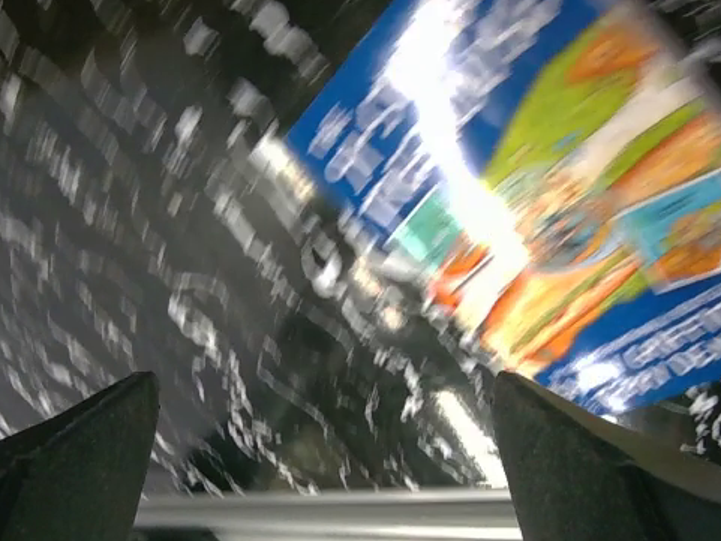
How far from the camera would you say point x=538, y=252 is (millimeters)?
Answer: Around 244 mm
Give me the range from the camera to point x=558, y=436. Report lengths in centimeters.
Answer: Around 10.6 cm
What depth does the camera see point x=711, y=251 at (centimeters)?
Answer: Around 21.7 cm
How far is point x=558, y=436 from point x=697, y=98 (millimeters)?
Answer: Around 141 mm
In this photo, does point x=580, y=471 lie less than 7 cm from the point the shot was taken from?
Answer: No
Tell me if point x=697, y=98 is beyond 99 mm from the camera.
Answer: Yes
